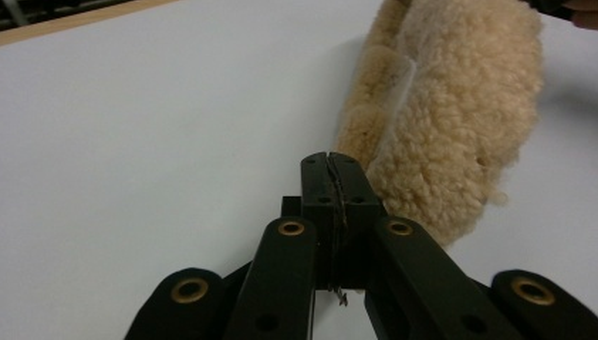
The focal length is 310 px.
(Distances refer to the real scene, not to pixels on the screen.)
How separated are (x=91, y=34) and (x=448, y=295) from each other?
40.2cm

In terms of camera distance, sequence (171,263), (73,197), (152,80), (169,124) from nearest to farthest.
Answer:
(171,263) < (73,197) < (169,124) < (152,80)

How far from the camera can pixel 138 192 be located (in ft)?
0.64

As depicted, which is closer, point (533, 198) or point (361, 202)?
point (361, 202)

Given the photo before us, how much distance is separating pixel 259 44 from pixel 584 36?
1.345 feet

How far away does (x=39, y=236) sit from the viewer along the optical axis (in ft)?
0.56

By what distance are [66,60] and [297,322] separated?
0.35 m

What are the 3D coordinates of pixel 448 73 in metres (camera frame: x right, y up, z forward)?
(0.051, 0.033, 0.106)

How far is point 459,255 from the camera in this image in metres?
0.18

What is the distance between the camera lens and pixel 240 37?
337 millimetres

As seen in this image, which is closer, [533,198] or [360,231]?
[360,231]

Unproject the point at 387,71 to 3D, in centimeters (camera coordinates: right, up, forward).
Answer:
(5.2, 5.8, 18.2)

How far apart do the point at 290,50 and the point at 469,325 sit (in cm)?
31.4

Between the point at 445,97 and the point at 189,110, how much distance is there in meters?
0.20

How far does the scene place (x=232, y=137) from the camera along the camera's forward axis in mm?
232

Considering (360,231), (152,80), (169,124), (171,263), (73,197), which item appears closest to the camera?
(360,231)

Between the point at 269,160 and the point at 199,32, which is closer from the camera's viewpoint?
the point at 269,160

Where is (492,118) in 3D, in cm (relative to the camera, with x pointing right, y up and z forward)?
(6.2, 1.6, 9.8)

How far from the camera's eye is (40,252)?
16.5cm

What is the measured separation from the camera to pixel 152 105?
0.826 feet

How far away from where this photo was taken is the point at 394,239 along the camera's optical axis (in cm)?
7.0

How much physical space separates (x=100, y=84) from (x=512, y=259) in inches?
13.20

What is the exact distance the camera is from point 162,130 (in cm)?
23.3
